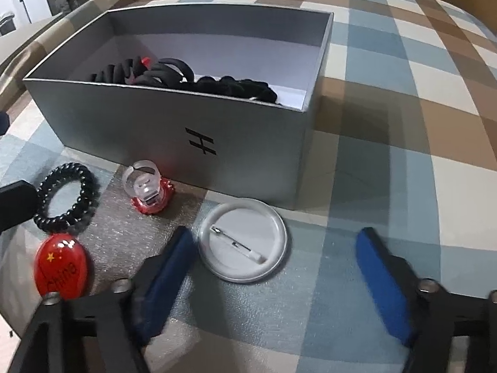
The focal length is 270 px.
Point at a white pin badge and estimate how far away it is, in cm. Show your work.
Pixel: (243, 239)
Opposite edges: (211, 272), (274, 209)
Apparent span = √((274 − 211)² + (272 − 209)²) = 89 px
Real span ≈ 4.3 cm
Depth = focal length × real span / apparent span = 270 × 4.3 / 89 = 13.0 cm
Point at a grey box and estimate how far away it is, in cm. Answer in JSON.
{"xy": [199, 136], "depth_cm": 10.6}
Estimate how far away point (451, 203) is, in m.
0.134
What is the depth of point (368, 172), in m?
0.149
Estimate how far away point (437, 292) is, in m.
0.066
